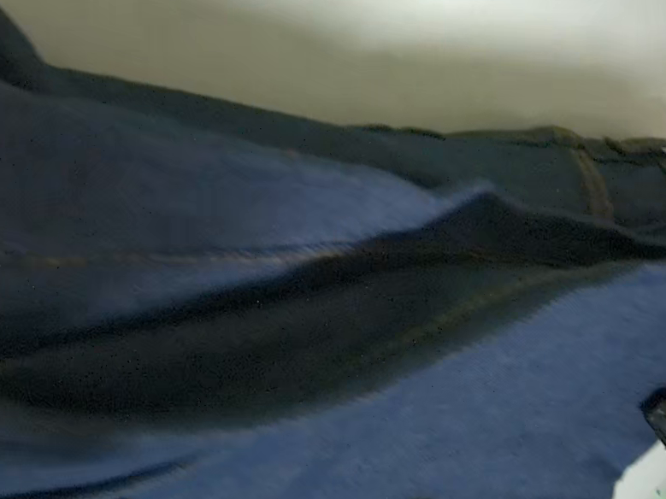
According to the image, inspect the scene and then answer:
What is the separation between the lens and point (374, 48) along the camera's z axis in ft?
0.612

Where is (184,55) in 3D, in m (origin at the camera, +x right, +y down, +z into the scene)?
(-0.043, -0.052, 0.157)

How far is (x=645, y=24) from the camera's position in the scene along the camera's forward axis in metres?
0.248

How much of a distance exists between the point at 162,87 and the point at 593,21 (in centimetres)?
17.4

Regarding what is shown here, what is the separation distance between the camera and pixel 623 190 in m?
0.220

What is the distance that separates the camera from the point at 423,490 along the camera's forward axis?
236 mm

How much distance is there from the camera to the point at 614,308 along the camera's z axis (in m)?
0.206

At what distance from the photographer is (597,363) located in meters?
0.229

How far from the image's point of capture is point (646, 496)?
416 millimetres

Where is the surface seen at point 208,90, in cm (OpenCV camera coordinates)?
(-3.8, -4.4, 16.4)

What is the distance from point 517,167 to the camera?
197 mm

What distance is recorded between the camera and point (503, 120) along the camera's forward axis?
0.744 ft

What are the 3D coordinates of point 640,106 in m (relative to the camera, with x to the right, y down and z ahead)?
(0.134, -0.061, 0.265)
